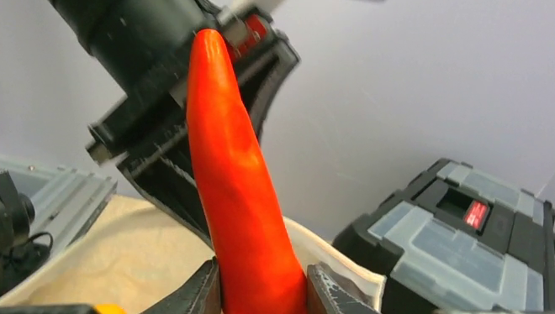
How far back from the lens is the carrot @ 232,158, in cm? About 11.7 cm.
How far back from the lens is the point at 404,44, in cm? About 55.5 cm.
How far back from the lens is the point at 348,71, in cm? About 56.8 cm.
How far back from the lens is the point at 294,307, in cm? About 12.2 cm.
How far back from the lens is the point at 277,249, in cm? About 12.0 cm.
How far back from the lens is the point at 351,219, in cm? About 67.5 cm.
